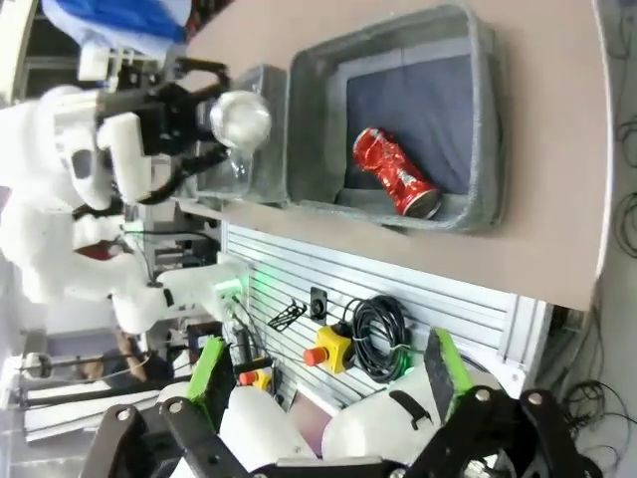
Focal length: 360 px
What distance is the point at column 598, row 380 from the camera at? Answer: 885 mm from the camera.
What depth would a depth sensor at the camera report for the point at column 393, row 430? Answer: 390 mm, roughly.
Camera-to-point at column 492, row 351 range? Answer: 488 mm or so.
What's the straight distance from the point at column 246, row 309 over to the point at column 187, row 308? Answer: Straight line: 208 mm.
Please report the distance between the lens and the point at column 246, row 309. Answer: Approximately 1020 mm.
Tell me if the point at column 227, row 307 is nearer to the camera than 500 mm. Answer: no
